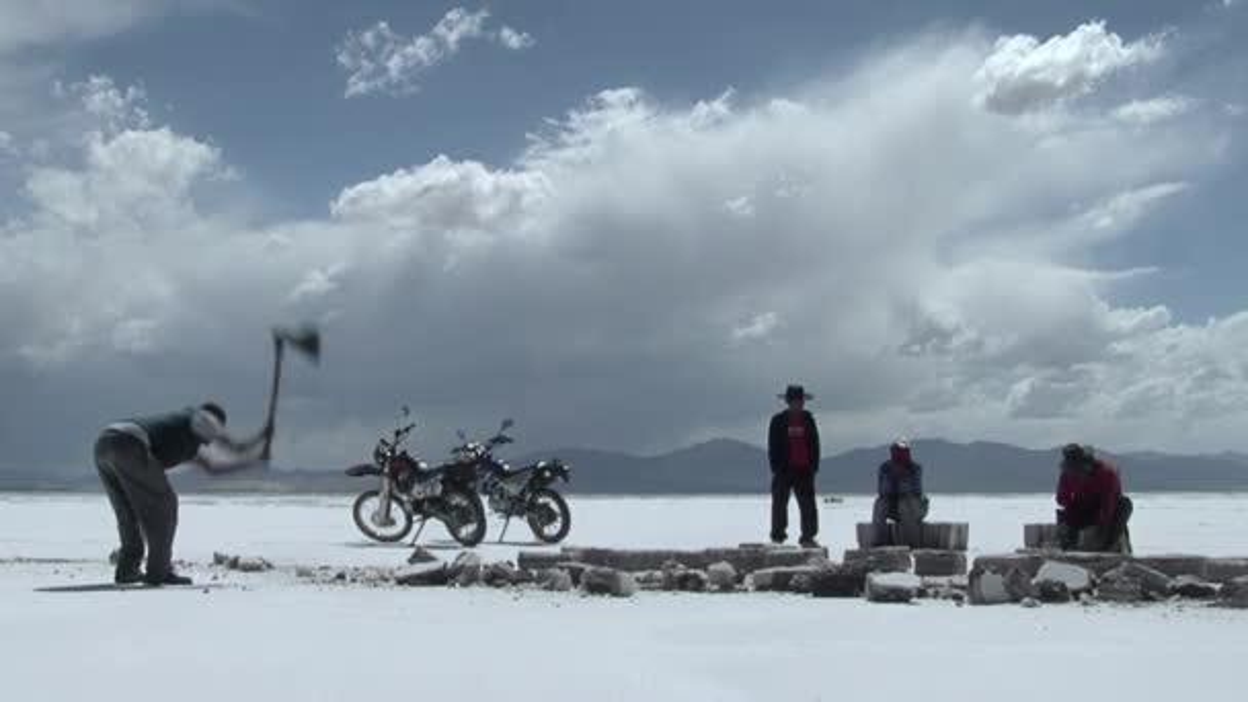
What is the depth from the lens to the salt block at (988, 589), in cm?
986.7
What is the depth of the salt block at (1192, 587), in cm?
1039.8
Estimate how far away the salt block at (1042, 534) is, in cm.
1384.4
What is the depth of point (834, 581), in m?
10.38
